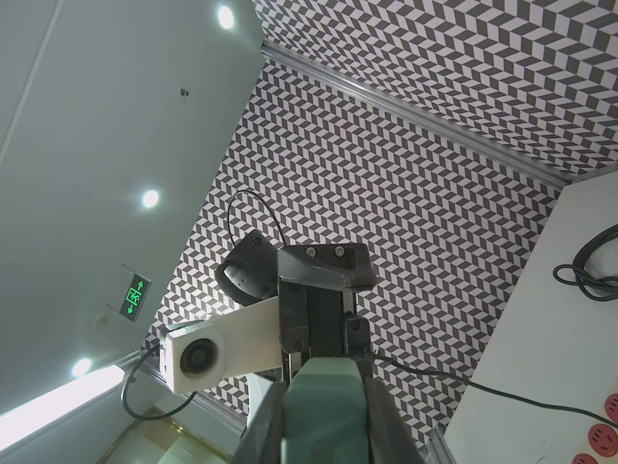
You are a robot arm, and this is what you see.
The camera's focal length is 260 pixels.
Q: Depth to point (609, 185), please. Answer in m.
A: 0.528
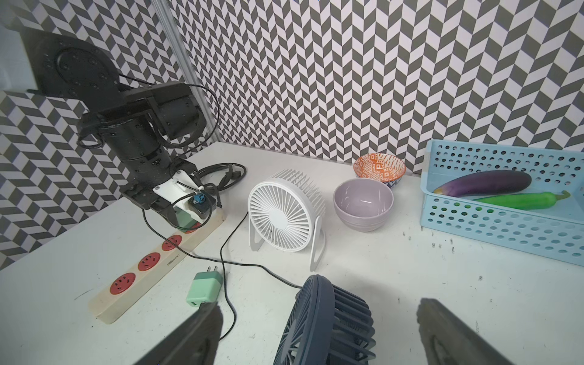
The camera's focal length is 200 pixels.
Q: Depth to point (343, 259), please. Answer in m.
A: 0.364
